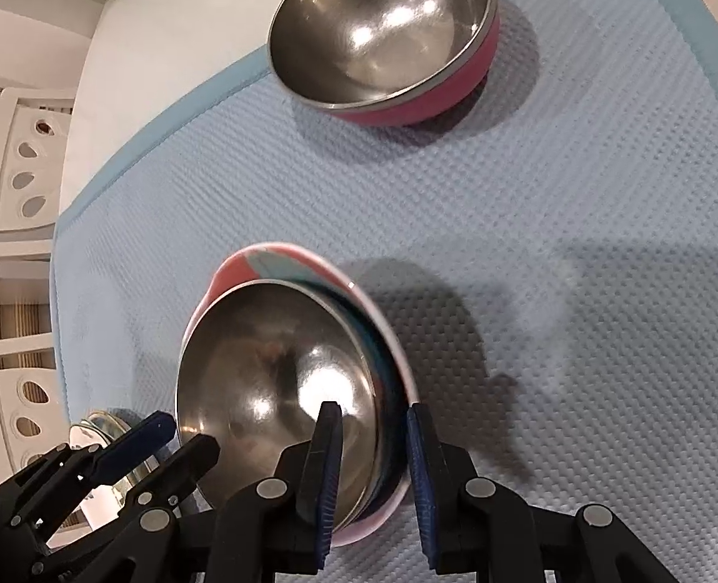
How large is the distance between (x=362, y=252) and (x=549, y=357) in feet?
0.373

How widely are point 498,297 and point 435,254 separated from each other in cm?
3.9

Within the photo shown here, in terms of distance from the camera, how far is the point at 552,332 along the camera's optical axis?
0.166m

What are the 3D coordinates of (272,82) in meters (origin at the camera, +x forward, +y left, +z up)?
(0.249, 0.064, 0.155)

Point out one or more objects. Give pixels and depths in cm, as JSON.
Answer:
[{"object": "light blue textured mat", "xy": [582, 223], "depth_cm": 16.1}]

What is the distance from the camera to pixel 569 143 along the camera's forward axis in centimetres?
16.4

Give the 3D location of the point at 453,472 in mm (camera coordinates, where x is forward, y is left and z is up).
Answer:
(85, -23, -44)

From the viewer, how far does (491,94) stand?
0.182 metres

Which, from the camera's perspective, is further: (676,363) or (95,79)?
(95,79)

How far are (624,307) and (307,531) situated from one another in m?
0.165

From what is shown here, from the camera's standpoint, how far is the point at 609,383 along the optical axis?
0.496ft

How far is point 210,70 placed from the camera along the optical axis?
0.288 m

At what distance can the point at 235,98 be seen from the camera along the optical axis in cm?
26.4

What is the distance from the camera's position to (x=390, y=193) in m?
0.207

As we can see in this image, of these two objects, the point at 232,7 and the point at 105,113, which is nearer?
the point at 232,7

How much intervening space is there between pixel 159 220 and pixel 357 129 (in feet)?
0.637

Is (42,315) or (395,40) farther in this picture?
(42,315)

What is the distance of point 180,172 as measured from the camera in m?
0.289
